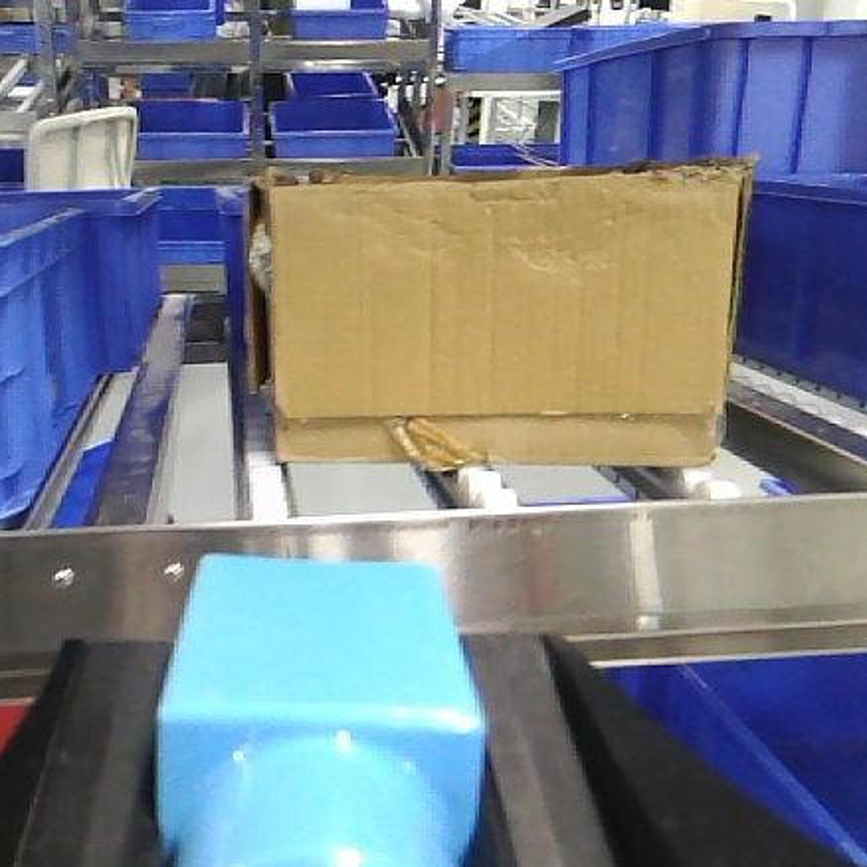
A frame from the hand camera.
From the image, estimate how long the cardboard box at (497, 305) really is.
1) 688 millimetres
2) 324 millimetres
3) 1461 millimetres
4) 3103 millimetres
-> 2
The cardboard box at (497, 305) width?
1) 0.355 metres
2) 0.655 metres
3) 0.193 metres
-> 3
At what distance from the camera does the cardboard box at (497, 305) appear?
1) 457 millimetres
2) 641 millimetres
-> 2
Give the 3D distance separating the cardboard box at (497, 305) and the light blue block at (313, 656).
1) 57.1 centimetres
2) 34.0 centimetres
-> 1
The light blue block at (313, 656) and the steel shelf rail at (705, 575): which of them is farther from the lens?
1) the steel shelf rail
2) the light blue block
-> 1
